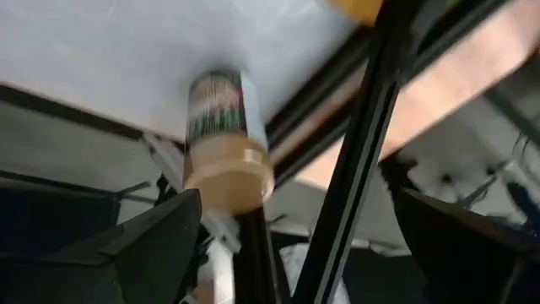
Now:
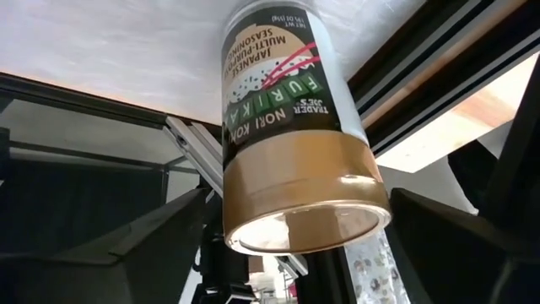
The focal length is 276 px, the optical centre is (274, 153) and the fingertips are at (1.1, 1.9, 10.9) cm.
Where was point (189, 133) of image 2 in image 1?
[159, 145]
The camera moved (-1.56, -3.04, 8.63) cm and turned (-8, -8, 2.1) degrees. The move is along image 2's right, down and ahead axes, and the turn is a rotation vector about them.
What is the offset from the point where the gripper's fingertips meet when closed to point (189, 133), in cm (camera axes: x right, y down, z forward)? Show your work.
Same point in image 1: (159, 145)
Lens distortion: small
Corrected for the turn = (159, 145) rotated by (8, 8, -2.1) degrees = (200, 111)
Disparity in y = 111 - 133 = -22 px
Pixels from centre = 111 - 153 = -42 px
Depth = (focal length × move down - pixels from centre × move ahead) / disparity = (276 × (-3.04) - (-42) × 8.63) / (-22) = (-839.04 - (-362.46)) / (-22) = -476.58 / (-22) = 21.7 cm
Right of the camera = (x - centre x) × depth / focal length = (189 - 274) × 21.7 / 276 = -6.7 cm
Down from the camera = (y - centre y) × depth / focal length = (133 - 153) × 21.7 / 276 = -1.6 cm
From the fingertips = (right, down, depth) - fingertips = (-6.7, -1.6, 21.7) - (1.1, 1.9, 10.9) = (-7.8, -3.5, 10.8) cm
Between the fingers? no
